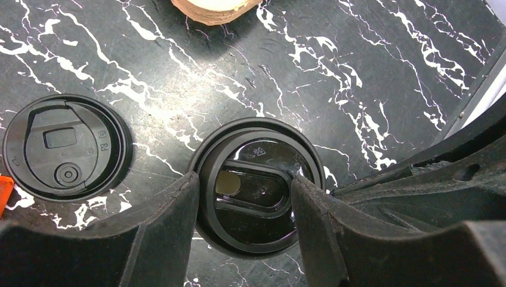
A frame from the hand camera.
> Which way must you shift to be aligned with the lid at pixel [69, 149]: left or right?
My answer: left.
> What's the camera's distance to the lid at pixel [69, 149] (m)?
0.197 m.
